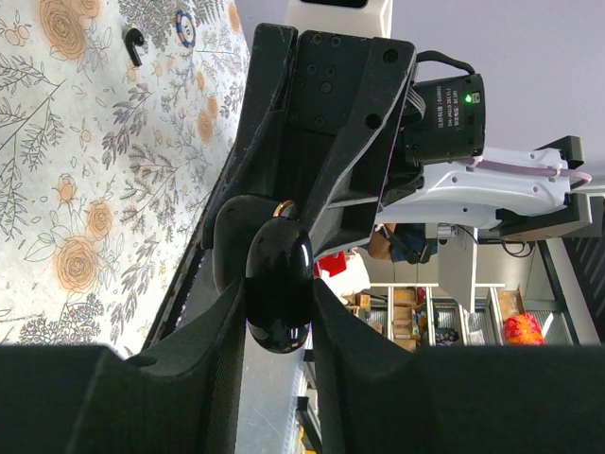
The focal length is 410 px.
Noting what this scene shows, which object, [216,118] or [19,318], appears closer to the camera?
[19,318]

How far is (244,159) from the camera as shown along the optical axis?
18.3 centimetres

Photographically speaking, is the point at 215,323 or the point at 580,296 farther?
the point at 580,296

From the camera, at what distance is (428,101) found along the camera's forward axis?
0.910 ft

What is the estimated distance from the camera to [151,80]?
1.280 ft

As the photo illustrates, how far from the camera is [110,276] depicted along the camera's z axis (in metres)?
0.323

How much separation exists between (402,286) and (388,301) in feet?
0.706

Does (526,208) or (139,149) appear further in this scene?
(526,208)

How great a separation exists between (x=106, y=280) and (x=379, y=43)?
26.4 centimetres

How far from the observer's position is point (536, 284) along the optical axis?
4238mm

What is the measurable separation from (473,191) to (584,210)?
121 millimetres

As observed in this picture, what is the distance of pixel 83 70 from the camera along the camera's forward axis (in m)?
0.304

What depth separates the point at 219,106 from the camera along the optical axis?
54.5 cm

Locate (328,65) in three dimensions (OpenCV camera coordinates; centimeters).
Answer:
(1.3, -8.4, 21.4)

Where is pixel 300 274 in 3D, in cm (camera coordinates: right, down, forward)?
(-0.1, 1.6, 13.3)

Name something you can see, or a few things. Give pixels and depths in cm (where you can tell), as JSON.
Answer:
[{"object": "small ring", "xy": [184, 26]}, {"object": "black hook", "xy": [133, 40], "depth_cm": 35.4}]

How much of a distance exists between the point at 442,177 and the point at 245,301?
0.962 ft

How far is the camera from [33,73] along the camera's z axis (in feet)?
0.849
